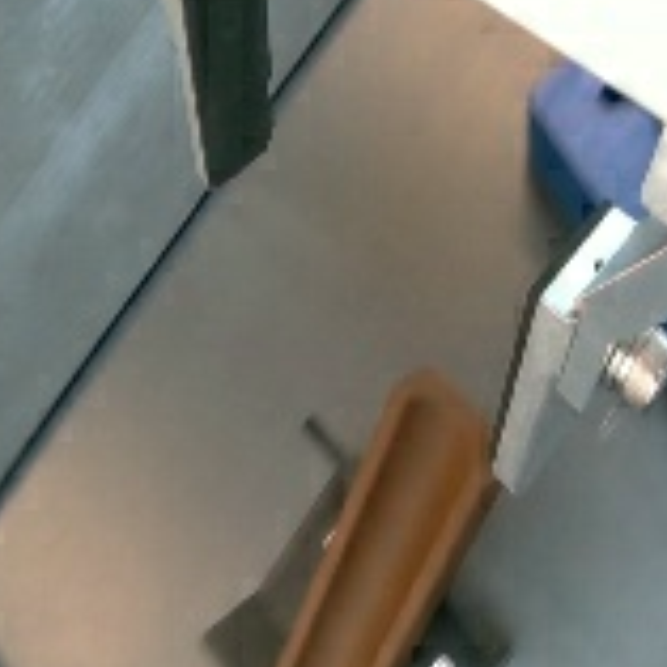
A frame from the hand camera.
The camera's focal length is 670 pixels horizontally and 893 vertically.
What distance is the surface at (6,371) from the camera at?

Estimated at 0.422 metres.

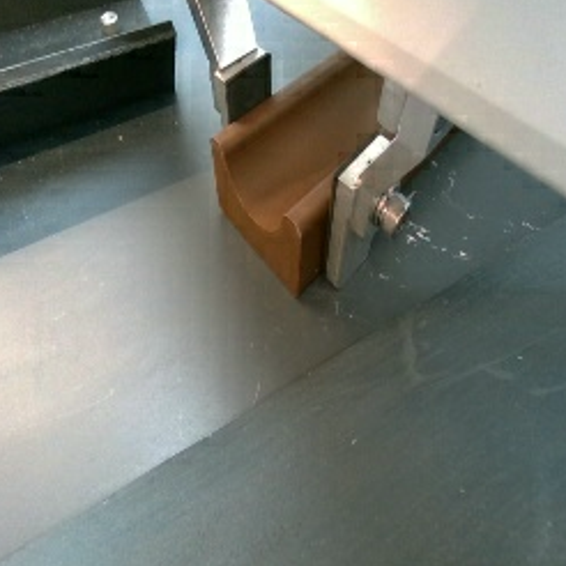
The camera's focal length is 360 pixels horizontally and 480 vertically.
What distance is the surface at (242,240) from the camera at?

Estimated at 0.146 metres.

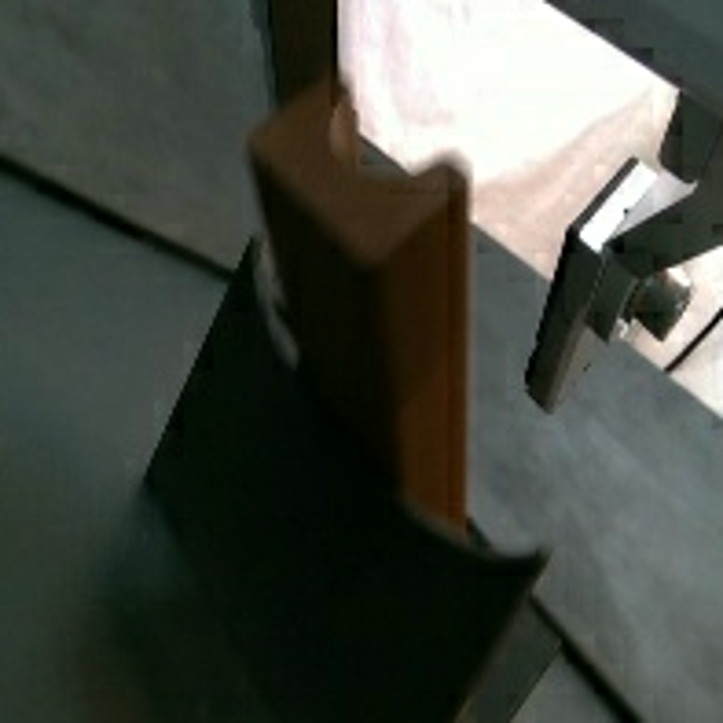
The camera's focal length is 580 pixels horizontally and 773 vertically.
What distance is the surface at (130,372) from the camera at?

Estimated at 0.253 metres.

